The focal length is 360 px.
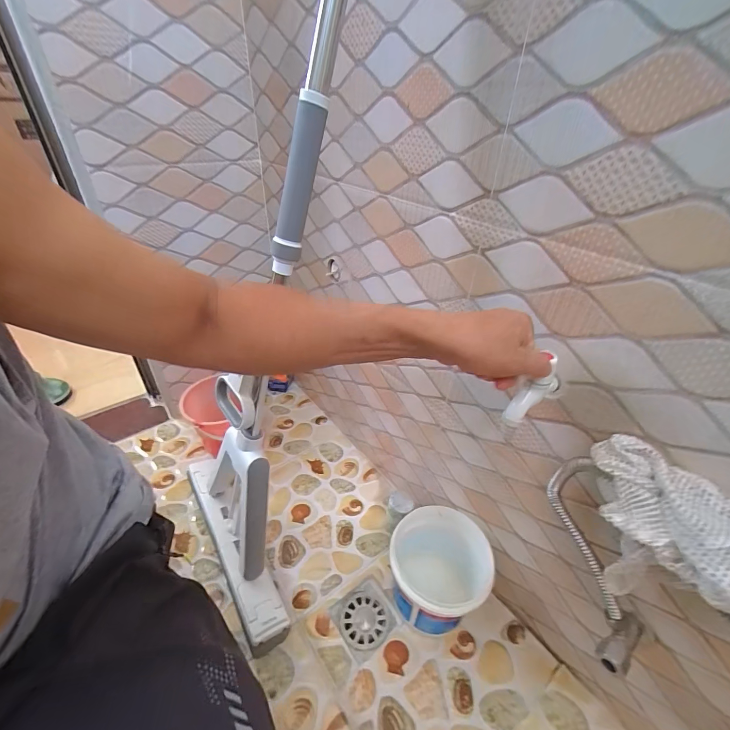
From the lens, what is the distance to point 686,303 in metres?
0.293

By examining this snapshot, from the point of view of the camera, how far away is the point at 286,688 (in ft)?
1.721

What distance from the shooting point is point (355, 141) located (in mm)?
519

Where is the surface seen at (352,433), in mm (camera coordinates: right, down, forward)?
(-31, 171, 885)

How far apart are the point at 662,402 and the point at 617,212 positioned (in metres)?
0.180

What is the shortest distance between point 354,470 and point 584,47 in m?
0.773

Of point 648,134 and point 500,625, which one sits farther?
point 500,625

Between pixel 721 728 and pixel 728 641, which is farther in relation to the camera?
pixel 721 728

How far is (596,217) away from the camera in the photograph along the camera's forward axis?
0.322 m

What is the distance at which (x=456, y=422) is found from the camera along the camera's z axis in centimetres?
56.8

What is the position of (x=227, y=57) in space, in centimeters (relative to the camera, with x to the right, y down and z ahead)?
(-26.2, -58.3, 67.6)

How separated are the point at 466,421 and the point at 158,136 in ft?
2.473

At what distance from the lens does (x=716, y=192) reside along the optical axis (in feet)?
0.851

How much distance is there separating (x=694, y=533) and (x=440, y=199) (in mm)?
416

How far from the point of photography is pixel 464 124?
39.3 centimetres

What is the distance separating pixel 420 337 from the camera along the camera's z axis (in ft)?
1.033

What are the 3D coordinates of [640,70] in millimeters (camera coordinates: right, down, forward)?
(207, -221, 268)

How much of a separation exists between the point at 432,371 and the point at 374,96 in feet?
1.296

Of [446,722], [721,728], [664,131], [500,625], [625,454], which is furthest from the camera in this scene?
[500,625]

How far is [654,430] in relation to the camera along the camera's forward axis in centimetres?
34.7

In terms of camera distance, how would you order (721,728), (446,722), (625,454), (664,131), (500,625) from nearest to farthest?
1. (664,131)
2. (625,454)
3. (721,728)
4. (446,722)
5. (500,625)

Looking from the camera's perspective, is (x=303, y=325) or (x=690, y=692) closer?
(x=303, y=325)

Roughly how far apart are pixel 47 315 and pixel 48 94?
2.044 ft
